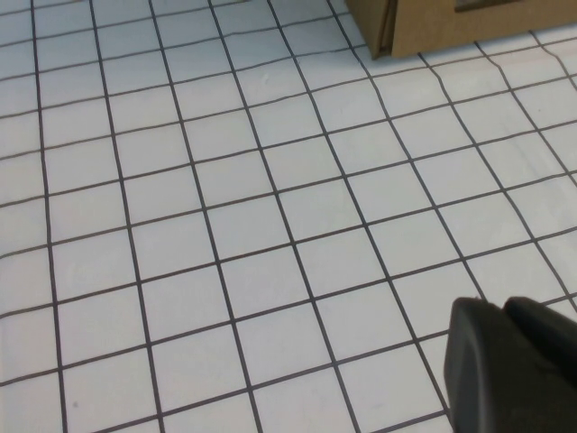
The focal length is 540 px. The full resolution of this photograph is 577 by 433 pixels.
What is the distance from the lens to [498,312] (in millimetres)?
109

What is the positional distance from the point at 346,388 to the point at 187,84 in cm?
23.7

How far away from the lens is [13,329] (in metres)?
0.299

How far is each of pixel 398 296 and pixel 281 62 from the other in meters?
0.196

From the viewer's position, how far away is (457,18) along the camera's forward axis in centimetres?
38.3

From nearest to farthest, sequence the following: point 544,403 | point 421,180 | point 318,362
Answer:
point 544,403
point 318,362
point 421,180

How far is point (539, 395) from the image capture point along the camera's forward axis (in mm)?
80

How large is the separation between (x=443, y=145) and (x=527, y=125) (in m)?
0.062

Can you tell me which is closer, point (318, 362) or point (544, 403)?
point (544, 403)

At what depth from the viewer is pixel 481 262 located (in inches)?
12.60

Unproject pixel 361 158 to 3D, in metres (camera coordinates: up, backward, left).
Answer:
(0.043, -0.358, -0.052)

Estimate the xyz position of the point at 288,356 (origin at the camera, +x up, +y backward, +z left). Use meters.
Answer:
(-0.071, -0.291, -0.003)

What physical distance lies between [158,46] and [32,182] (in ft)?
0.458

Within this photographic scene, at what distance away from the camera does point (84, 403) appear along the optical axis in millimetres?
279

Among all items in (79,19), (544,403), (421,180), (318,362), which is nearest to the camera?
(544,403)

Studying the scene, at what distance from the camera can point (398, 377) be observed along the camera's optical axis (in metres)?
0.286

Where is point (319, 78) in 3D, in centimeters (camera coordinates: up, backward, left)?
(10.4, -39.4, -2.6)

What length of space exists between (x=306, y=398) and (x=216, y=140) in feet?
0.583

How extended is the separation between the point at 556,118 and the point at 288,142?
0.183m

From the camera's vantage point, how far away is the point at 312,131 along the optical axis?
0.370 m

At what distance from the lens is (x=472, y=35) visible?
1.314ft

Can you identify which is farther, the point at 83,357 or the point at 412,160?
the point at 412,160
